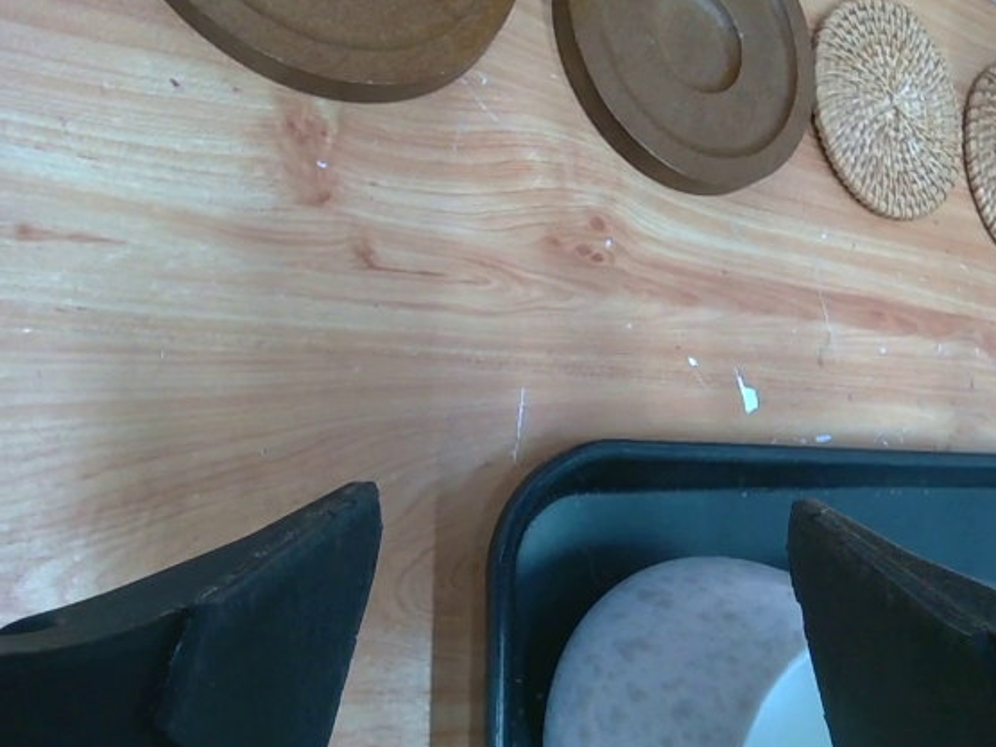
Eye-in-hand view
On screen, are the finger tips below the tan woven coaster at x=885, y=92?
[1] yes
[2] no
[1] yes
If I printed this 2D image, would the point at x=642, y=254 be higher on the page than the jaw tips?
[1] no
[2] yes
[2] yes
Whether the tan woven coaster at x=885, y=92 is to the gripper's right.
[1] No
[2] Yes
[2] Yes
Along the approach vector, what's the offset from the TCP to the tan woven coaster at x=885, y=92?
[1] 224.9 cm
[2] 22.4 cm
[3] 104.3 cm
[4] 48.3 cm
[2] 22.4 cm
